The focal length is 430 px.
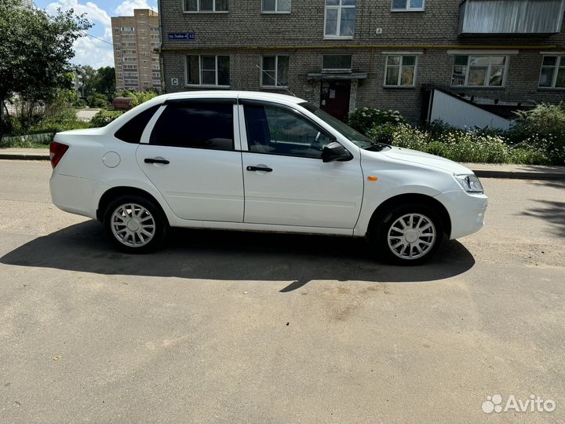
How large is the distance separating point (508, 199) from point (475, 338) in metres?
5.77

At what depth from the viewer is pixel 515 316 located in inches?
140

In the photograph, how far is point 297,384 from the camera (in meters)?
2.69

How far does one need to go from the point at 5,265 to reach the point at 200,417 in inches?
128

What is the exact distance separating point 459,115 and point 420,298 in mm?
14817

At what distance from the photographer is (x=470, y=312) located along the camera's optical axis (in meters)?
3.61

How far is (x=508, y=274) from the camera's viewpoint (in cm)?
444

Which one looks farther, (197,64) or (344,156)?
(197,64)

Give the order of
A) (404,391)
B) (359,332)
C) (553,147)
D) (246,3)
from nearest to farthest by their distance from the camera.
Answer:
(404,391) < (359,332) < (553,147) < (246,3)

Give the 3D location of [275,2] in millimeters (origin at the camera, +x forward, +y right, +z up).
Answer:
(18656, -291, 9139)

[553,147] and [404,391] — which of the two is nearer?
[404,391]

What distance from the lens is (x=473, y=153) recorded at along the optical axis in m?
12.2

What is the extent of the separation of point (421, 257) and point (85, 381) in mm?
3334

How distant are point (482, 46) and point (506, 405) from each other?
1872 cm

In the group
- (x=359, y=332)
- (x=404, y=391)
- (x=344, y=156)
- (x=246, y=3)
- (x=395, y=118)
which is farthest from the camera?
(x=246, y=3)

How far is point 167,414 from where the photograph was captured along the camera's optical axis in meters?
2.42

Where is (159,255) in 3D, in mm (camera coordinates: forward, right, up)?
(4781, -1375, -488)

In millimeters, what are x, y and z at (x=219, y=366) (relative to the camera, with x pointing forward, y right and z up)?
(2848, -421, -1029)

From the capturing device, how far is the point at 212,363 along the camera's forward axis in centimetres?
288

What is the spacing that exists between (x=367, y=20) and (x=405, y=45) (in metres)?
1.93

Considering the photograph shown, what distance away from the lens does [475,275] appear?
4387 millimetres

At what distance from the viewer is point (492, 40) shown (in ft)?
58.8

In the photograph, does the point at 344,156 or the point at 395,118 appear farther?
the point at 395,118
